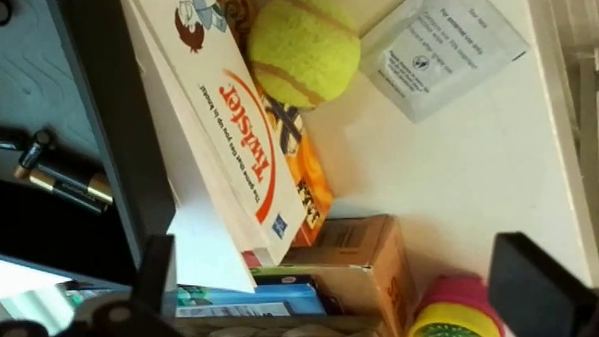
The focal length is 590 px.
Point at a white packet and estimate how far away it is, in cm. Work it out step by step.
Location: (444, 41)
Edge pixels: (387, 96), (490, 3)
Apparent span = √((490 − 387)² + (96 − 3)²) = 139 px
Physical span ≈ 7.6 cm
Distance = focal length × physical span ÷ apparent span = 590 × 7.6 ÷ 139 = 32.3 cm
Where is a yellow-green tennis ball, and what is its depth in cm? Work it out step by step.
Location: (303, 41)
Edge pixels: (253, 26), (352, 75)
Apparent span = √((352 − 253)² + (75 − 26)²) = 110 px
Physical span ≈ 5.9 cm
Distance = focal length × physical span ÷ apparent span = 590 × 5.9 ÷ 110 = 31.6 cm
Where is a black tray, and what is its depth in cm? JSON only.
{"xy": [39, 73], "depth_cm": 29.2}
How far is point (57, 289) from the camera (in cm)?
55.1
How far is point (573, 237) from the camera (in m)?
0.36
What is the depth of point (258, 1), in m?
0.36
